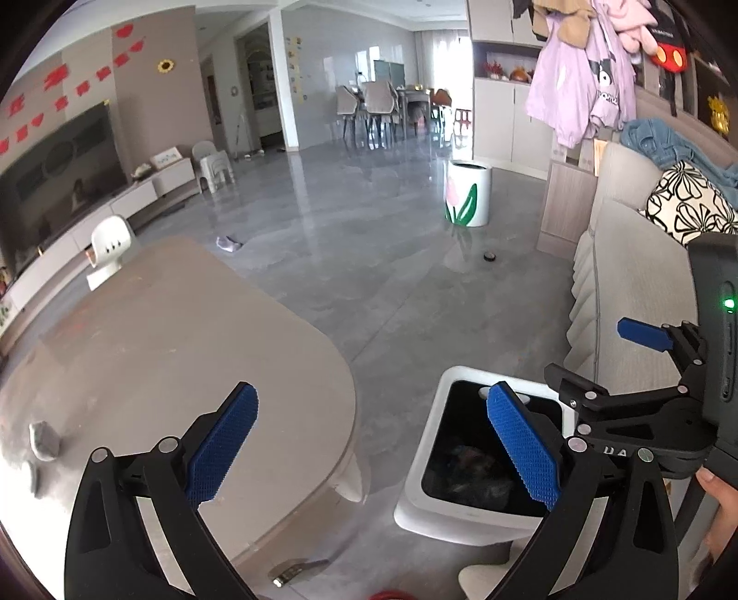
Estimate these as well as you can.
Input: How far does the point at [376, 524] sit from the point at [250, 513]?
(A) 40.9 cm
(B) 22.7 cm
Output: A
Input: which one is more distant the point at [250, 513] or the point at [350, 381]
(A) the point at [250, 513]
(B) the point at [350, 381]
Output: B
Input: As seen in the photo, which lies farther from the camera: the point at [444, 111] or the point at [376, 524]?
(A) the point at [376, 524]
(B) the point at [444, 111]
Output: B
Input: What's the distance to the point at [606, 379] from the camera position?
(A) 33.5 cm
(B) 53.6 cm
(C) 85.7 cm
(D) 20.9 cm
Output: A
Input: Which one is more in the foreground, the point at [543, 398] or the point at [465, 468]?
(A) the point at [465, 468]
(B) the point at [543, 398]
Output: A
